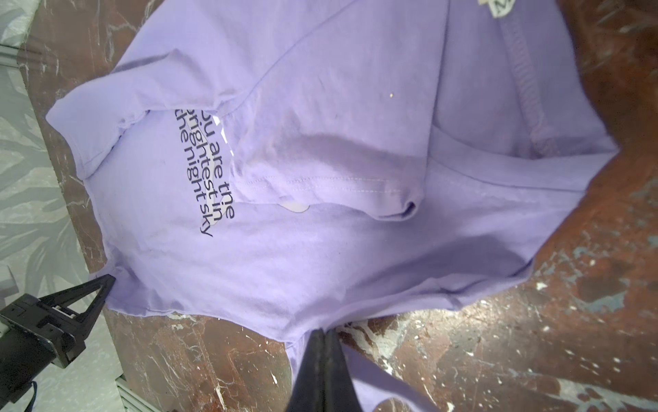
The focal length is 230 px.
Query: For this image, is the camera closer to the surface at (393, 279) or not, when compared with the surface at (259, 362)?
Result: yes
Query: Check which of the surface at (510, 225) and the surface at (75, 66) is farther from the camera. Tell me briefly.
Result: The surface at (75, 66), I'd say.
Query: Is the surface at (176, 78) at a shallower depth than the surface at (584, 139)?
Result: no
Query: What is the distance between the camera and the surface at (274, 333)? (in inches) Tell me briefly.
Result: Approximately 9.6 in.
